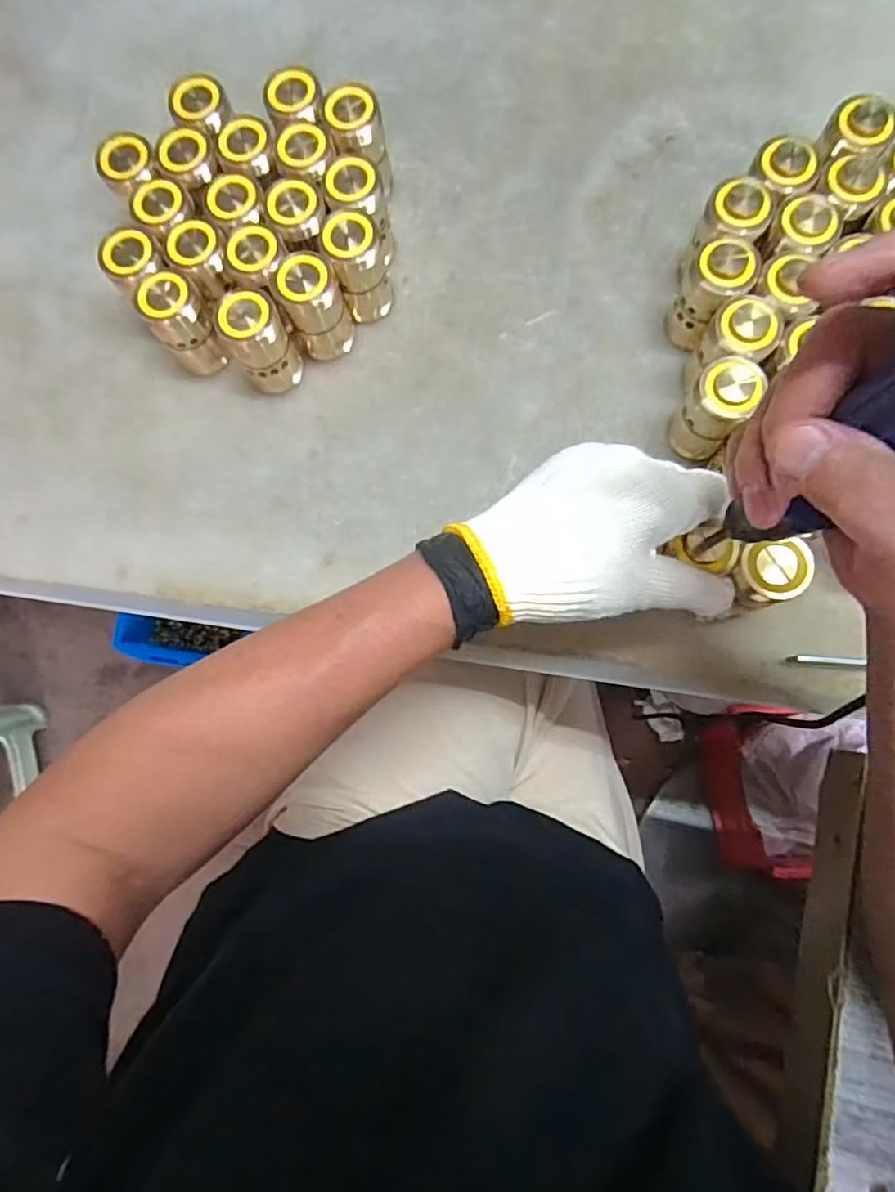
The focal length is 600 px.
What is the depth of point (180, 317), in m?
0.38
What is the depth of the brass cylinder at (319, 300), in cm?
39.1
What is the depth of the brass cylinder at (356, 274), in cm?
39.1
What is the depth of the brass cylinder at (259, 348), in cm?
38.5
